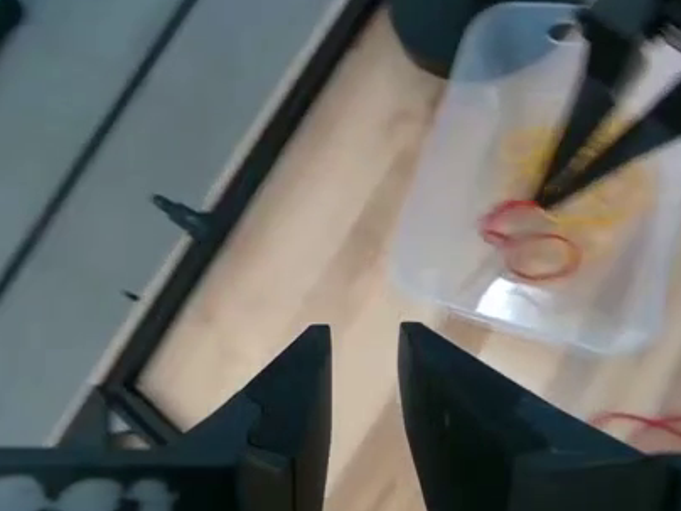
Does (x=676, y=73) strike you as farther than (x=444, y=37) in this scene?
No

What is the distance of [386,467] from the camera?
0.358 m

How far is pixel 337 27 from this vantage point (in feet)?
1.571

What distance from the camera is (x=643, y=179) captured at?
0.360m

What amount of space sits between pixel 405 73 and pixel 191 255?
0.767 ft

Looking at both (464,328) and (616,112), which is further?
(464,328)

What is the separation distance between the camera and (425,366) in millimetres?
87

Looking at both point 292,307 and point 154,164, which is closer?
point 292,307

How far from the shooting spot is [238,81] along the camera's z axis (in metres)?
1.750

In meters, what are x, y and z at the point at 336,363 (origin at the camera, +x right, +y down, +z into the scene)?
(-0.003, 0.078, 0.394)

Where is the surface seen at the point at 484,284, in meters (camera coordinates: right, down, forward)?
(0.097, 0.019, 0.375)

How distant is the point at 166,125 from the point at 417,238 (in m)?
1.605

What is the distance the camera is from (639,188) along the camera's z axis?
35.9cm

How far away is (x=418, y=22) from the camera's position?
1.428 feet

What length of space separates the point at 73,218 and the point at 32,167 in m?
0.356

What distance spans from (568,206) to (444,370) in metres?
0.322

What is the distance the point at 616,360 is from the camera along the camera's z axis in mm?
332
